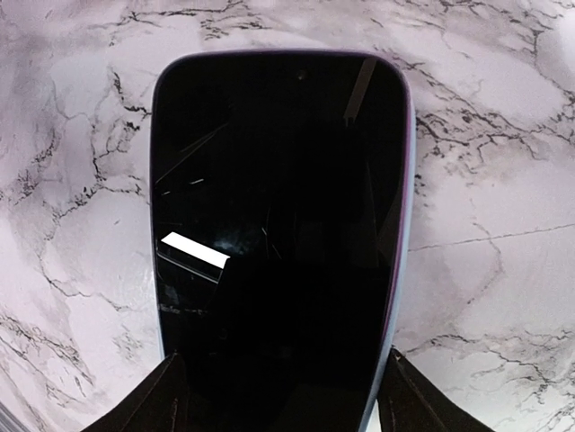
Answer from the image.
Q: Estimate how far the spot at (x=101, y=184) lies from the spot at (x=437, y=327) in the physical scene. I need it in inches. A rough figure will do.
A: 5 inches
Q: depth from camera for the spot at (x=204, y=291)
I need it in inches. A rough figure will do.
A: 3 inches
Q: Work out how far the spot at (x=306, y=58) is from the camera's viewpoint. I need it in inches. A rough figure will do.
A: 3 inches
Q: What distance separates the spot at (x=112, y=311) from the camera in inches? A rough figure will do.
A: 4 inches
